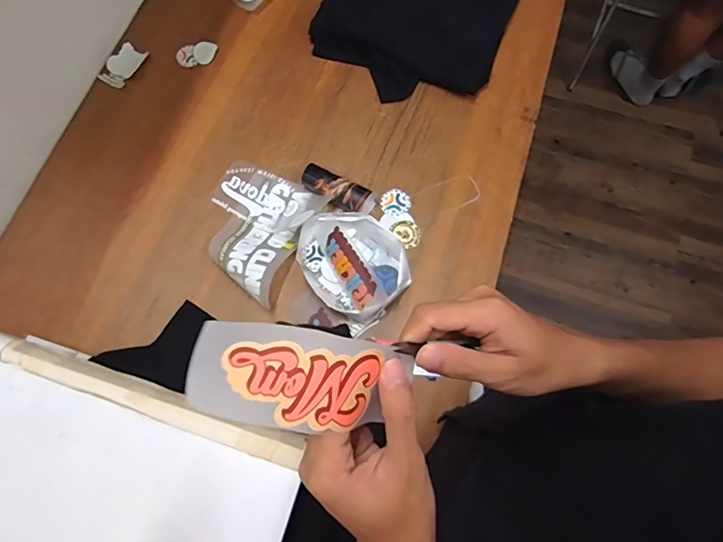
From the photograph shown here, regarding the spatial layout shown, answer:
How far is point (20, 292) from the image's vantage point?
81.2cm

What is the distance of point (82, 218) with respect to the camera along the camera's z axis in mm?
857

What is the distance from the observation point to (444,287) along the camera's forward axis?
0.800 meters

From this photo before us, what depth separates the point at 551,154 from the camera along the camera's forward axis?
174.6 centimetres

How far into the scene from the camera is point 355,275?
752 mm

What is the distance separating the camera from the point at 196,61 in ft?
3.121

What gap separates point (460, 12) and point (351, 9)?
8.87 inches

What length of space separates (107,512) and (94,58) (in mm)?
892

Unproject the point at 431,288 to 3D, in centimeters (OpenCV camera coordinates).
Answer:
(12.4, 3.0, 79.8)

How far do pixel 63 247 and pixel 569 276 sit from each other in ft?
4.984

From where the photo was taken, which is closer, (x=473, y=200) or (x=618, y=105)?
(x=473, y=200)

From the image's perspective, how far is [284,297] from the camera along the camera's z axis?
78.8cm

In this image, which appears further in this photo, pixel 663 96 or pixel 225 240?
pixel 663 96

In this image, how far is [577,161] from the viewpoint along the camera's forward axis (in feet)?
5.737

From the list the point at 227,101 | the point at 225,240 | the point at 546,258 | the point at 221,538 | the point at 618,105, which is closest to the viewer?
the point at 221,538

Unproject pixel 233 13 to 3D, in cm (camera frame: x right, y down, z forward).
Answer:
(-28.7, -57.7, 99.8)

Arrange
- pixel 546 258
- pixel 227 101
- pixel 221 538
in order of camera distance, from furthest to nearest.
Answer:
pixel 546 258 → pixel 227 101 → pixel 221 538

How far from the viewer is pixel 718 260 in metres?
1.634

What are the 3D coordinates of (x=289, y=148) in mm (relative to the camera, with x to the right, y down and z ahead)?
(-143, -241, 882)

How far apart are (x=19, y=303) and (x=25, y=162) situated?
0.953 feet

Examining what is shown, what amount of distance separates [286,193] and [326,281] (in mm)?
199

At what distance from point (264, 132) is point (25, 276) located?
52.1 centimetres

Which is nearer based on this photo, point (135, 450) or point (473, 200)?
point (135, 450)
